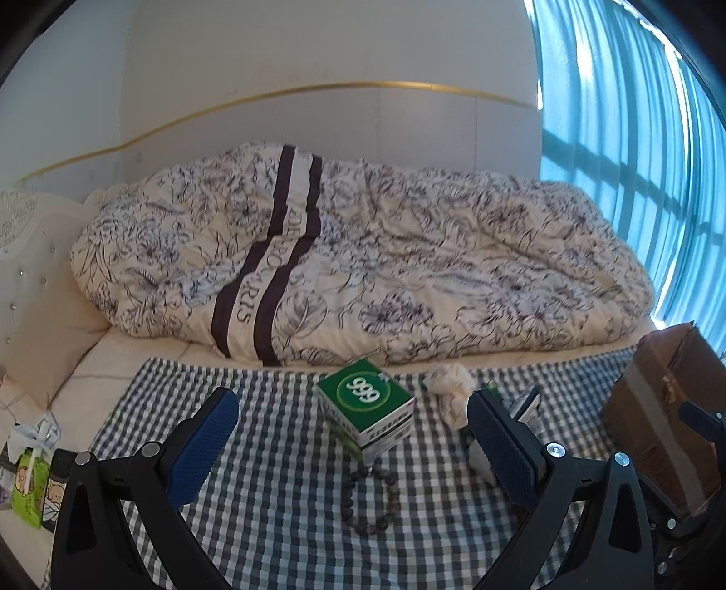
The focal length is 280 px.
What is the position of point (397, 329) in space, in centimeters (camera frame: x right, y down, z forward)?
(6.8, 2.7, 42.1)

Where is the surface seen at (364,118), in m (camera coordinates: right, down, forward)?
(0.048, -0.740, 0.888)

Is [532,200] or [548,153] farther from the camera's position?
[548,153]

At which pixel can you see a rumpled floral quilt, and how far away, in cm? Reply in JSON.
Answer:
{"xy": [409, 254], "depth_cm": 60.2}

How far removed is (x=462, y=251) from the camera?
1.996 feet

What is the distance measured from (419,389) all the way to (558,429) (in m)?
0.22

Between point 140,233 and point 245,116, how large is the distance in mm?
717

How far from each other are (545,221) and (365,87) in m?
0.81

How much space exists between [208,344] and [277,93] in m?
1.01

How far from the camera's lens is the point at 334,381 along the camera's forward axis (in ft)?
1.05

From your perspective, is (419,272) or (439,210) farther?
(439,210)

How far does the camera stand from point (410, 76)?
2.554ft

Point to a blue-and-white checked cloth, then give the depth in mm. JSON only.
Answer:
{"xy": [272, 522], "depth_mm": 232}

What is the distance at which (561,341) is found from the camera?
0.39 metres

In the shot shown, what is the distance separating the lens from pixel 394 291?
486mm

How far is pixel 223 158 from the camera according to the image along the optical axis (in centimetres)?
66.9

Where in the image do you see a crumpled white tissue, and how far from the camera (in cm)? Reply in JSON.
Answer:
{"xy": [447, 386], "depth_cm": 34.6}

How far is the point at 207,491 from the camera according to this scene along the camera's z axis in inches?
10.02

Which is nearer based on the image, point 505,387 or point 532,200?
point 505,387

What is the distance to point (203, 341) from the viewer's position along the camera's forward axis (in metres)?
0.46
